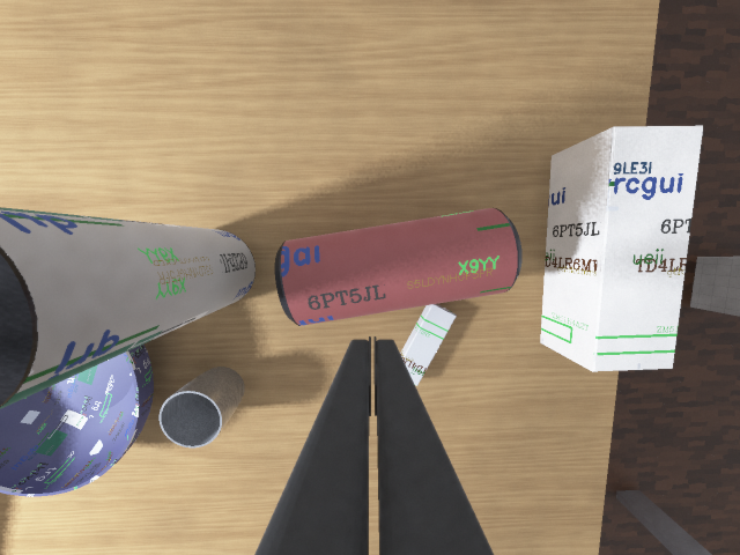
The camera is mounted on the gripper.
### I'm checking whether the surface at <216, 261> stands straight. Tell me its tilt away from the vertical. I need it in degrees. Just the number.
0

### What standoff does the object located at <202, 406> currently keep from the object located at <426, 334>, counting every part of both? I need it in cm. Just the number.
11.0

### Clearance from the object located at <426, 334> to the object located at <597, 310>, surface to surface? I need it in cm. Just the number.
6.8

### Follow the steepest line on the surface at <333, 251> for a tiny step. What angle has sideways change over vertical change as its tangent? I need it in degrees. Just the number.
53

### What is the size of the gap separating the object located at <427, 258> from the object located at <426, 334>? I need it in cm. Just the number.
0.8

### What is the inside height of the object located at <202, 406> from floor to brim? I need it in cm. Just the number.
3.3

